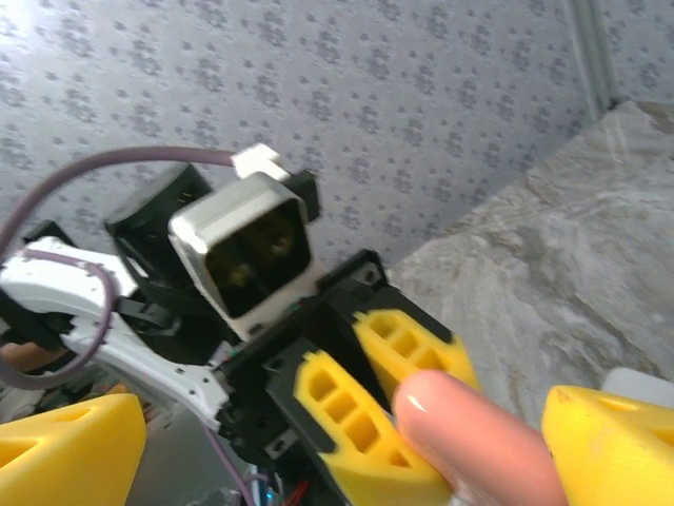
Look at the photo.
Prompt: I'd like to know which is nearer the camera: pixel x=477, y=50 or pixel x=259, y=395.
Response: pixel x=259, y=395

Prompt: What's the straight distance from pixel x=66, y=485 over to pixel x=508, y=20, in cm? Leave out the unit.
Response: 82.8

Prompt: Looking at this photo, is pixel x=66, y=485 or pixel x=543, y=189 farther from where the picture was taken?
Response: pixel x=543, y=189

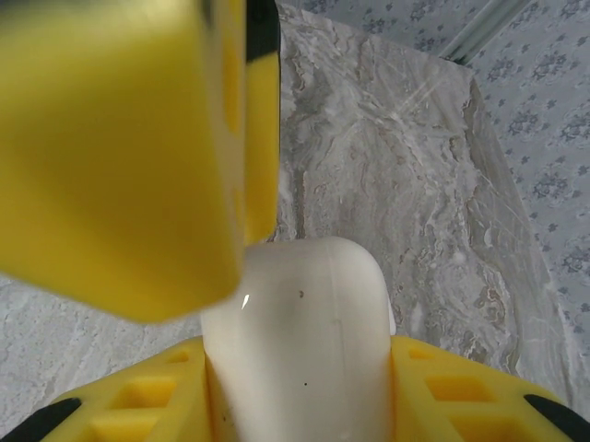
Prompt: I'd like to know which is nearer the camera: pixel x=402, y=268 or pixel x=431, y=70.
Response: pixel x=402, y=268

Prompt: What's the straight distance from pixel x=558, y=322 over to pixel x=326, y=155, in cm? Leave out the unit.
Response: 37.3

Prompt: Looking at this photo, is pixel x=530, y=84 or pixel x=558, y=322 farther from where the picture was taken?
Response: pixel x=530, y=84

